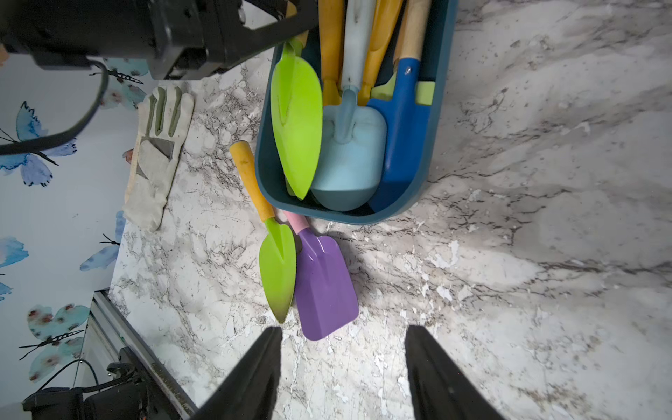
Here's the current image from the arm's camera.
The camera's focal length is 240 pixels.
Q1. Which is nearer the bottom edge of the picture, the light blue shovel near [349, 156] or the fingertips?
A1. the fingertips

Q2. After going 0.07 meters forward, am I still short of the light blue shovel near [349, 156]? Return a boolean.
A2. true

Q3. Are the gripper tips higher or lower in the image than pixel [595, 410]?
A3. higher

